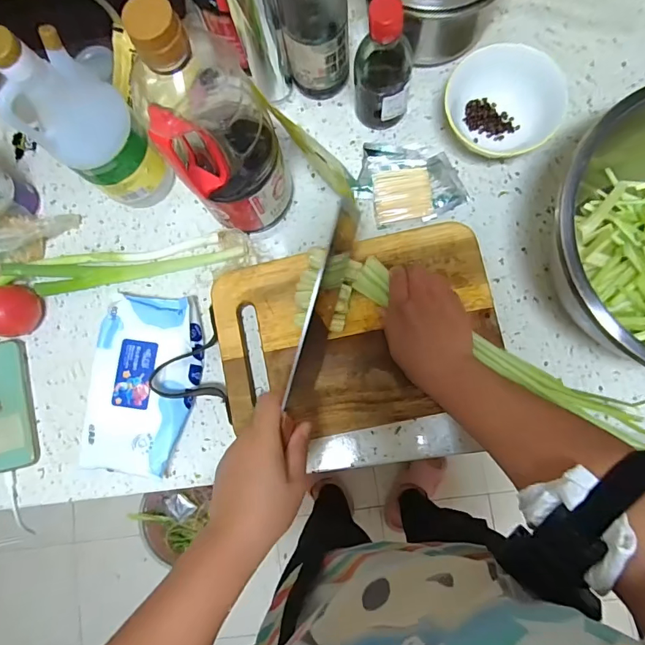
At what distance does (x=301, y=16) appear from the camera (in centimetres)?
49.0

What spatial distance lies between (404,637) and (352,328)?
0.291m

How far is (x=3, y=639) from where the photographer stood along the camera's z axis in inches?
61.21

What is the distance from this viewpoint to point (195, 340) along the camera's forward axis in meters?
0.488

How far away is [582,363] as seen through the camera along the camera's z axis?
0.470 meters

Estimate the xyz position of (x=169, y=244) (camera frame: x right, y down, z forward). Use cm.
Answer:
(-18.4, -9.3, 52.8)

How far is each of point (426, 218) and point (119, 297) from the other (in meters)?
0.367

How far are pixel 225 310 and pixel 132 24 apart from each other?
272mm

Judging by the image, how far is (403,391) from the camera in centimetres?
45.5

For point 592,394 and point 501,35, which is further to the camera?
point 501,35

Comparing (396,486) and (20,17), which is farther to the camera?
(396,486)

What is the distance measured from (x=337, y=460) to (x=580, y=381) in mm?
277

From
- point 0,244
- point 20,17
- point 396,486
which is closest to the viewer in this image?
point 20,17

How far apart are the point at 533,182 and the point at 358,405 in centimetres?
32.5

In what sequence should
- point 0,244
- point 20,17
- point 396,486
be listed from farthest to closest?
point 396,486, point 0,244, point 20,17

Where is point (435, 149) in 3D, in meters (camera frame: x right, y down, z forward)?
(0.132, -0.202, 0.516)

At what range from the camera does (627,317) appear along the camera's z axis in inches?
17.33

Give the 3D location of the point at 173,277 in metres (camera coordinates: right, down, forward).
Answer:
(-0.179, -0.053, 0.522)

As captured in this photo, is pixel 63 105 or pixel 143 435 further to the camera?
pixel 143 435

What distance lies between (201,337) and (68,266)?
0.183 metres

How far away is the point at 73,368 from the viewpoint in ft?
1.694

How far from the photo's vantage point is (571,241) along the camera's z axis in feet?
1.222

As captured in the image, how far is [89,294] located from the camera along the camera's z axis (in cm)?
52.7
